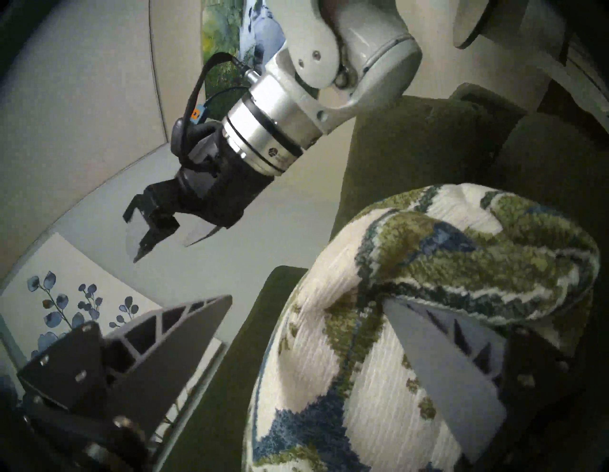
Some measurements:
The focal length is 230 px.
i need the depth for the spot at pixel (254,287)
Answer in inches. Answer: Approx. 45.5 inches.
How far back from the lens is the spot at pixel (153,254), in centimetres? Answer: Approx. 116.8 centimetres.
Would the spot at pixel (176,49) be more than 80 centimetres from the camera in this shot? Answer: Yes.
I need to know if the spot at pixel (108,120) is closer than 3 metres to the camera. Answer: Yes.
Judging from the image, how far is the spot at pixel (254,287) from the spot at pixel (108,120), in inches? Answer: Approx. 60.6 inches.
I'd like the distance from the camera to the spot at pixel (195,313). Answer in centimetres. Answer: Approx. 8.3 centimetres.
